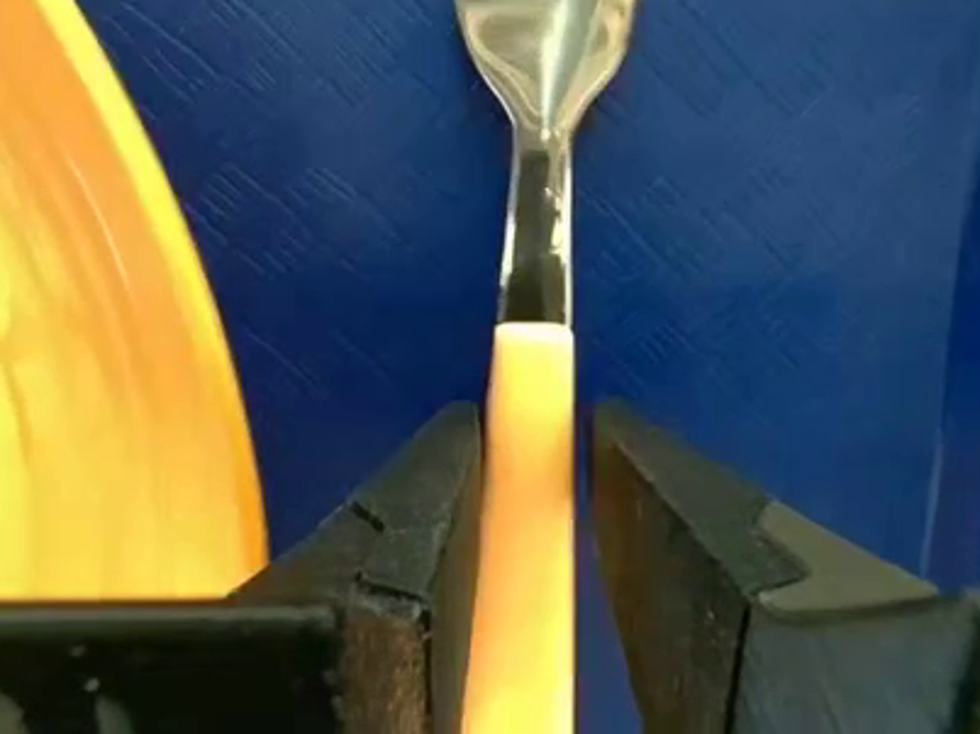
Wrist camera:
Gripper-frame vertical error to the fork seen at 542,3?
Up by 5.5 centimeters
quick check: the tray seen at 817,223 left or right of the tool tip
Right
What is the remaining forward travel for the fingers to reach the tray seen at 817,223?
~1.6 centimeters
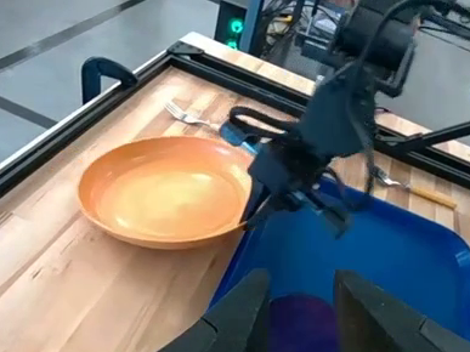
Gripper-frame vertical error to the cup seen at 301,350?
Down by 13.0 centimeters
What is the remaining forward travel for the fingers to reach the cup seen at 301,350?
~13.7 centimeters
